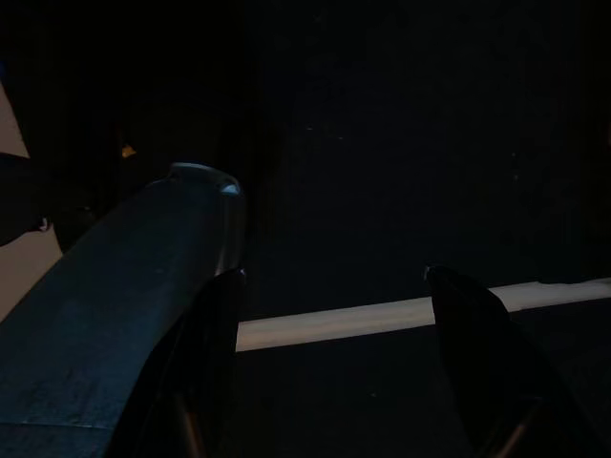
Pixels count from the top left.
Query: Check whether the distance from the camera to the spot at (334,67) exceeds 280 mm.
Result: Yes
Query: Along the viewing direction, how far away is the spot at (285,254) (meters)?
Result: The camera is 0.669 m from the spot at (285,254).
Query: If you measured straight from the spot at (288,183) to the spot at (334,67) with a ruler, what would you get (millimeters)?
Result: About 197 mm apart.
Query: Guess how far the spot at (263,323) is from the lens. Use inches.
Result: The depth is 27.7 in.
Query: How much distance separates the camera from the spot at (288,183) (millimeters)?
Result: Roughly 644 mm from the viewpoint.
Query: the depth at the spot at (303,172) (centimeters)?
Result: It's about 64.1 cm away.
